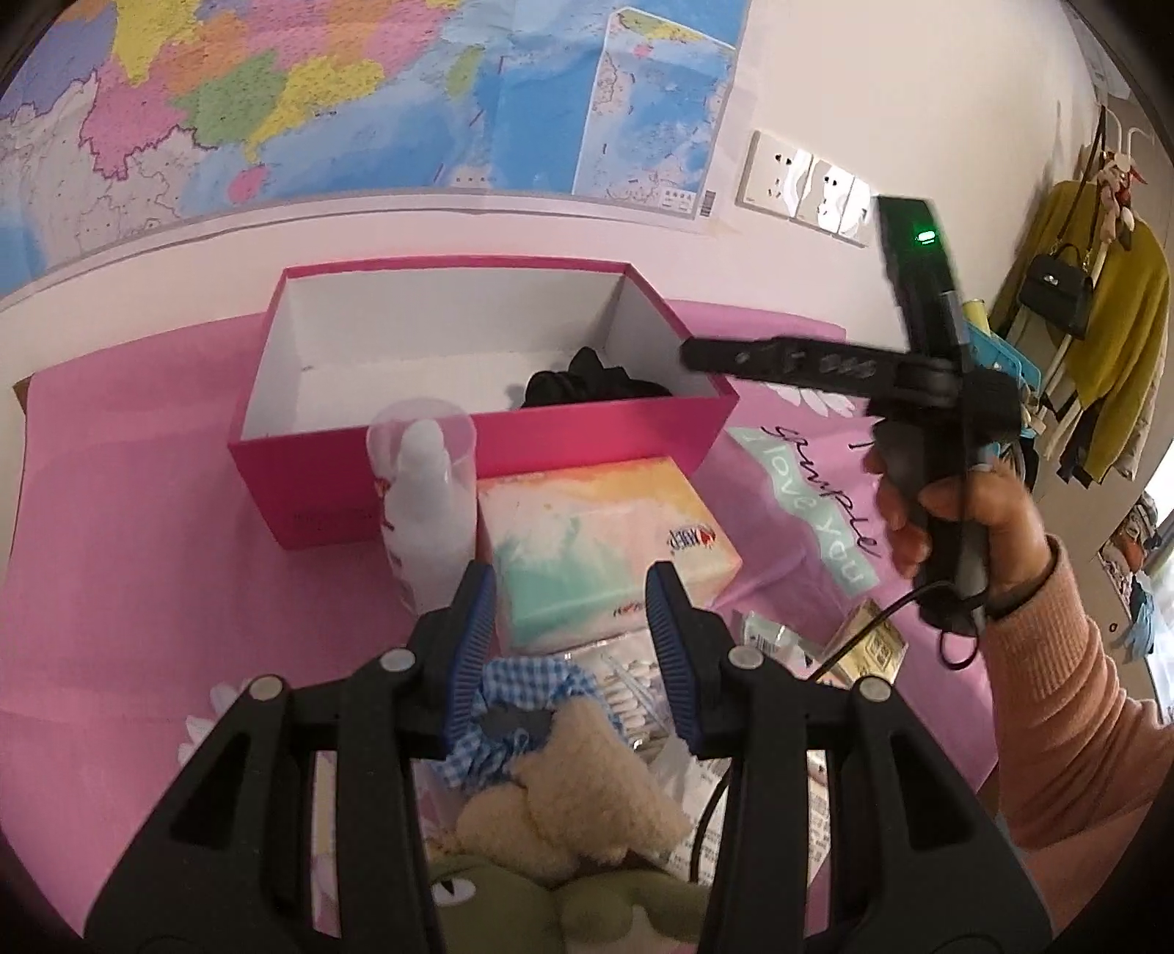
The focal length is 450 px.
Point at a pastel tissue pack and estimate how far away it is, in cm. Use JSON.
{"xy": [602, 543], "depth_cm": 21.0}
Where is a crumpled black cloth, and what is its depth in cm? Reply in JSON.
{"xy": [588, 381], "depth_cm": 33.1}
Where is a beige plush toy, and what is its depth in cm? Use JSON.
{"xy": [580, 778], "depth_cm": 12.4}
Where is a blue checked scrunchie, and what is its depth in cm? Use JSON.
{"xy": [529, 683], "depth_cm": 16.6}
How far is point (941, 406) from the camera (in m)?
0.129
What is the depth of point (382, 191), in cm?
28.6
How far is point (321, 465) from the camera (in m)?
0.189
